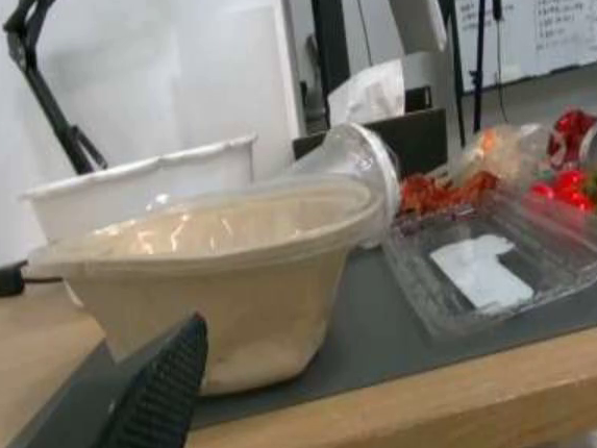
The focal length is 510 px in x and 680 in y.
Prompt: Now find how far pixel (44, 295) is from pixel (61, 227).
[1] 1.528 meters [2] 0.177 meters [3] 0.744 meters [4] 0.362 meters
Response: 2

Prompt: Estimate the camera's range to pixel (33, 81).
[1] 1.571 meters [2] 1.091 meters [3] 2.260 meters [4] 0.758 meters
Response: 4

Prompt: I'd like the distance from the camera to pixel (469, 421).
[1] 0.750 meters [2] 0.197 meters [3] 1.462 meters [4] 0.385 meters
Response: 2

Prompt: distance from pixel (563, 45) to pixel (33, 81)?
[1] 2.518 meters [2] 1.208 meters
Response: 1

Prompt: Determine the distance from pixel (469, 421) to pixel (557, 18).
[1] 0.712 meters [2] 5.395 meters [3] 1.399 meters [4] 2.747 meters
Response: 4

